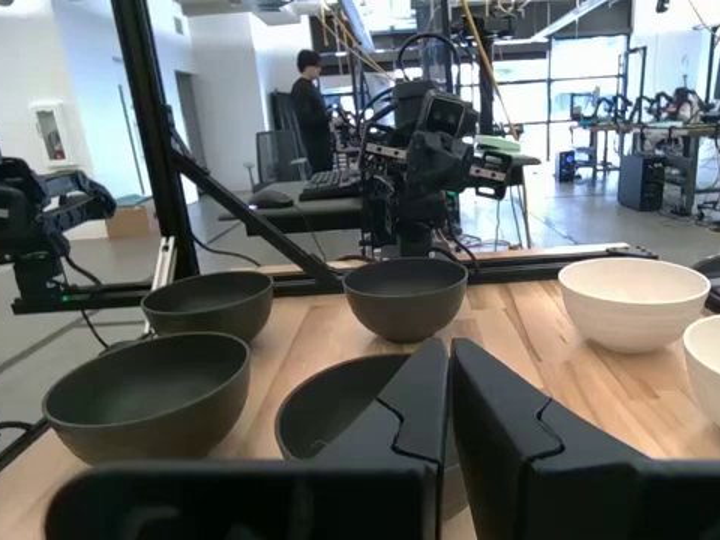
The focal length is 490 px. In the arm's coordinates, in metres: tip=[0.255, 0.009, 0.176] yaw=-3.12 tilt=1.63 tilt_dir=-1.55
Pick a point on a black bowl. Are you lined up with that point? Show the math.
Black bowl: pixel (383, 297)
Going straight down, the gripper lands: below the image
Gap right in the image ≈ -0.045 m
Gap up in the image ≈ 0.397 m
Image right, in the arm's axes = (cos(yaw), sin(yaw)) = (cos(-3.12), sin(-3.12)) = (-1.000, -0.022)
Image up, in the arm's axes = (-sin(yaw), cos(yaw)) = (0.022, -1.000)
Move = gap right × image right + gap up × image up = -0.045 × (-1.000, -0.022) + 0.397 × (0.022, -1.000) = (0.054, -0.396) m
Target = tip + move = (0.255, 0.009) + (0.054, -0.396) = (0.309, -0.387) m
Length of the move = √(0.054² + (-0.396)²) = 0.400 m
Lined up (within 0.02 m)? 0.400 ≥ 0.02, so no
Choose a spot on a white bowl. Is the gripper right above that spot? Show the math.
White bowl: pixel (653, 315)
Going straight down, the gripper lands: below the image
Gap right in the image ≈ 0.217 m
Gap up in the image ≈ 0.337 m
Image right, in the arm's axes = (cos(yaw), sin(yaw)) = (cos(-3.12), sin(-3.12)) = (-1.000, -0.022)
Image up, in the arm's axes = (-sin(yaw), cos(yaw)) = (0.022, -1.000)
Move = gap right × image right + gap up × image up = 0.217 × (-1.000, -0.022) + 0.337 × (0.022, -1.000) = (-0.210, -0.342) m
Target = tip + move = (0.255, 0.009) + (-0.210, -0.342) = (0.045, -0.333) m
Length of the move = √((-0.210)² + (-0.342)²) = 0.401 m
Lined up (within 0.02 m)? 0.401 ≥ 0.02, so no
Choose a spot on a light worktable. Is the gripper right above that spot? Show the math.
Light worktable: pixel (626, 390)
Going straight down, the gripper lands: below the image
Gap right in the image ≈ 0.184 m
Gap up in the image ≈ 0.306 m
Image right, in the arm's axes = (cos(yaw), sin(yaw)) = (cos(-3.12), sin(-3.12)) = (-1.000, -0.022)
Image up, in the arm's axes = (-sin(yaw), cos(yaw)) = (0.022, -1.000)
Move = gap right × image right + gap up × image up = 0.184 × (-1.000, -0.022) + 0.306 × (0.022, -1.000) = (-0.177, -0.310) m
Target = tip + move = (0.255, 0.009) + (-0.177, -0.310) = (0.078, -0.301) m
Length of the move = √((-0.177)² + (-0.310)²) = 0.357 m
Lined up (within 0.02 m)? 0.357 ≥ 0.02, so no
